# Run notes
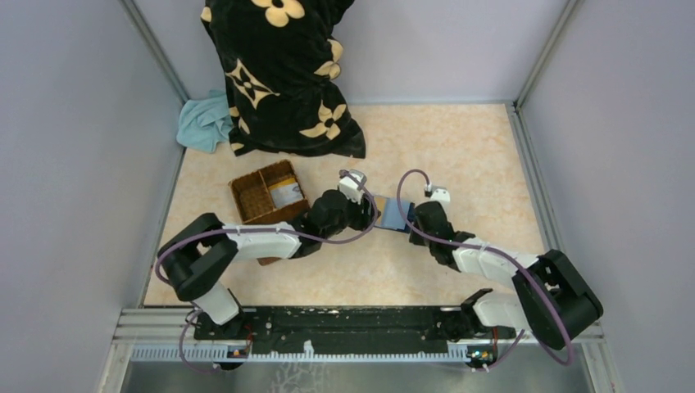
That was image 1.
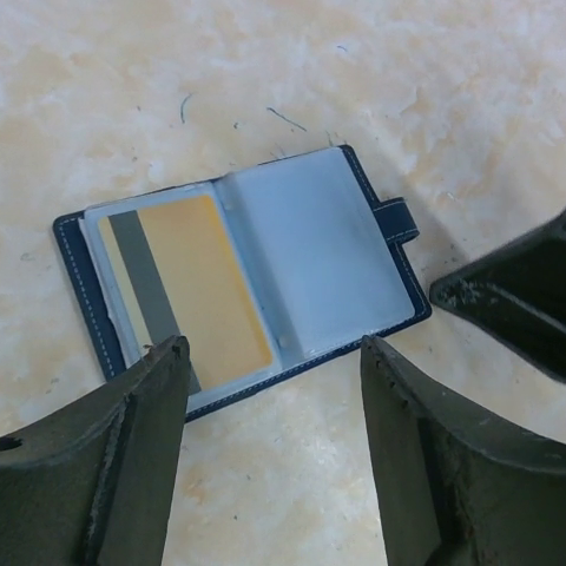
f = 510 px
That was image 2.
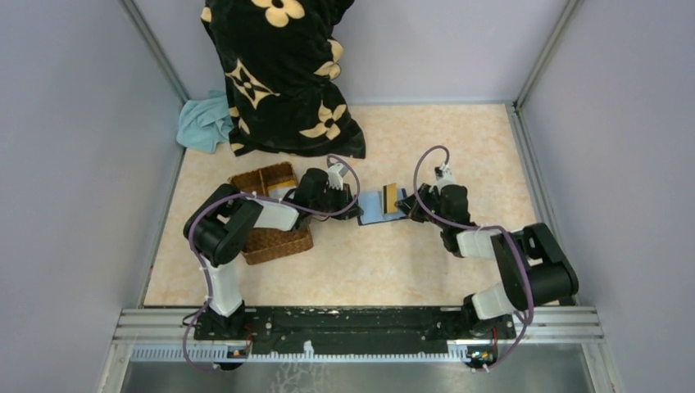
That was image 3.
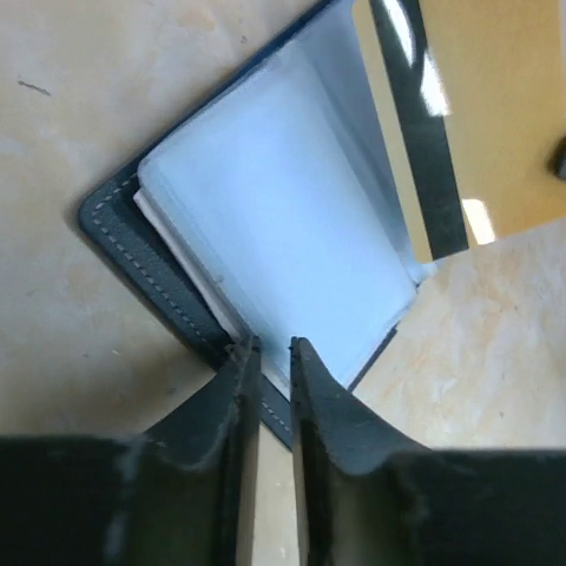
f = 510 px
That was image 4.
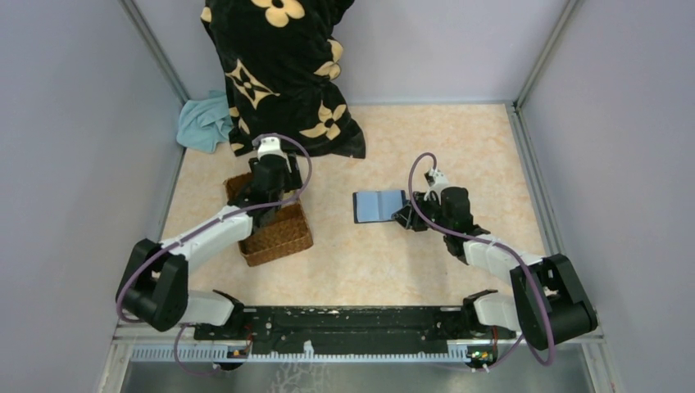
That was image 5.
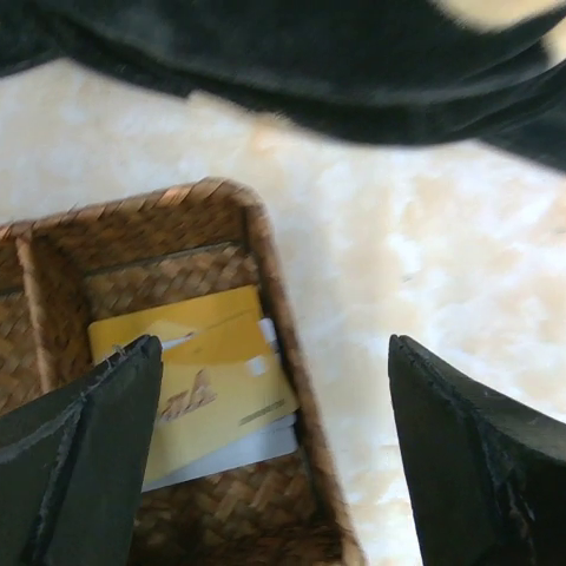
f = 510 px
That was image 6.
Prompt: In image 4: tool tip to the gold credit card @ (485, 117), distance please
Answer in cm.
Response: About 9.2 cm.

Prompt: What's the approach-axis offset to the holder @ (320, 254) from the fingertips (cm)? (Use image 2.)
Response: About 8.6 cm.

